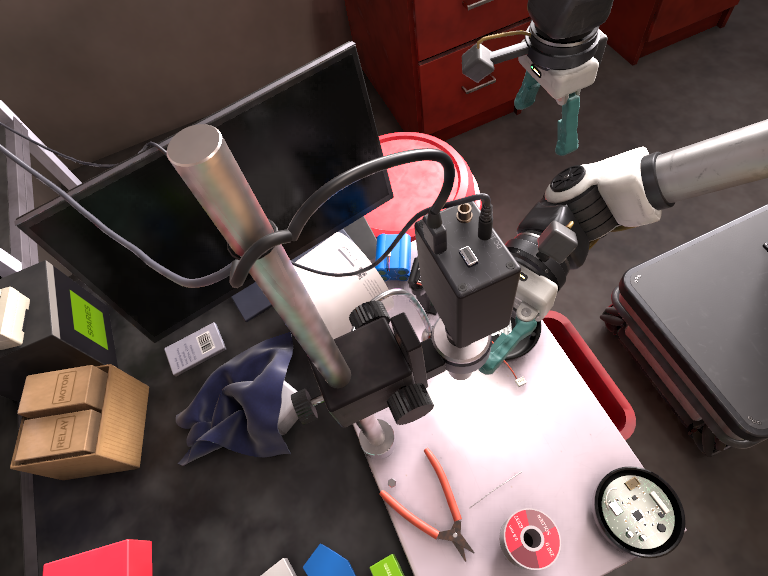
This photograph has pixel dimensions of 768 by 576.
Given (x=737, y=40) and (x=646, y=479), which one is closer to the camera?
(x=646, y=479)

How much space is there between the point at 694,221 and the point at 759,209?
0.287 meters

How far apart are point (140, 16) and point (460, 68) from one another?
100.1 centimetres

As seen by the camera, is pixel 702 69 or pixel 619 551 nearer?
pixel 619 551

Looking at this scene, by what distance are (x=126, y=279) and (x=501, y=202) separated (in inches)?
46.99

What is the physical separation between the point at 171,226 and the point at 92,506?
353 millimetres

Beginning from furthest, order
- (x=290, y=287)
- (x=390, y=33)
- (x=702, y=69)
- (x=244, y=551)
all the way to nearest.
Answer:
1. (x=702, y=69)
2. (x=390, y=33)
3. (x=244, y=551)
4. (x=290, y=287)

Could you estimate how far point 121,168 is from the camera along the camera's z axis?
479 mm

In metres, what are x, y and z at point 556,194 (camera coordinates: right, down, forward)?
(0.174, -0.094, 0.502)

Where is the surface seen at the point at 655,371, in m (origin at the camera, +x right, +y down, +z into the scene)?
(0.615, 0.189, 1.129)

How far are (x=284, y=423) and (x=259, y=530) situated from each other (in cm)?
11.8

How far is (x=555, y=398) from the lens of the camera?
0.573 metres

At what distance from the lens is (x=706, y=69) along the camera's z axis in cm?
168.6

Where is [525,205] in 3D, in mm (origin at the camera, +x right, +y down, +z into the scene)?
(429, -250, 1511)

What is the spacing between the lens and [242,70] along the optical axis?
1.811 metres

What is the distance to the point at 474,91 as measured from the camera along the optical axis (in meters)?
1.505

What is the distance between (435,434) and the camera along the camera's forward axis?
1.873 feet

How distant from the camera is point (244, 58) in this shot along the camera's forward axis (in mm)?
1778

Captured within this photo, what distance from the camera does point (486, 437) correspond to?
1.845ft

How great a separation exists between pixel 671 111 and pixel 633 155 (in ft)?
4.649

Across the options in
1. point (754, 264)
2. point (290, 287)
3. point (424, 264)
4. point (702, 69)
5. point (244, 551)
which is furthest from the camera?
point (702, 69)

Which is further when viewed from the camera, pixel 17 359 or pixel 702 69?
pixel 702 69

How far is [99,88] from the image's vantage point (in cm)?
165.8
